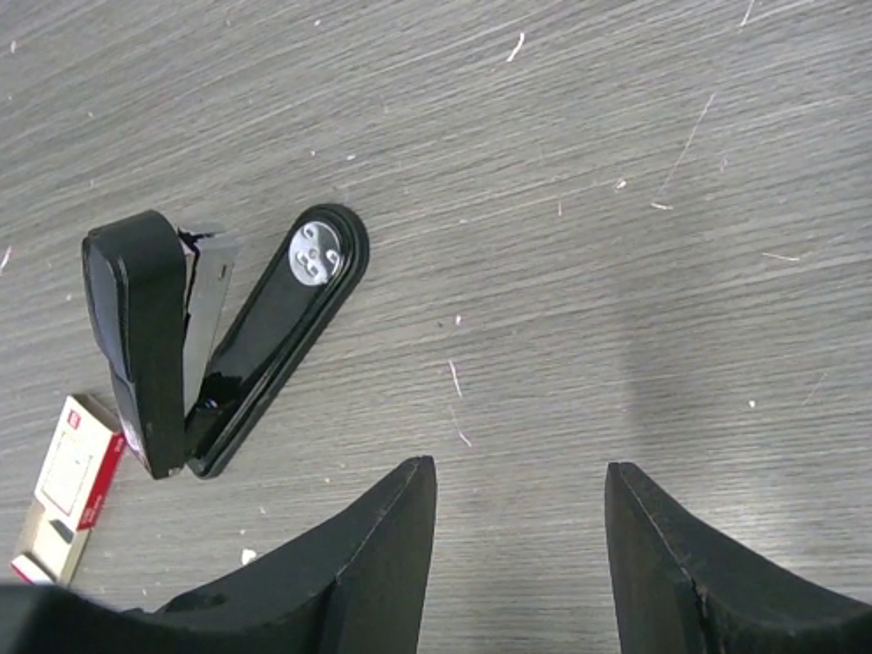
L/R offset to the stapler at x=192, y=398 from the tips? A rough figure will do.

15 centimetres to the left.

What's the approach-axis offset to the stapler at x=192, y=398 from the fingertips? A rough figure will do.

Around 11 centimetres.

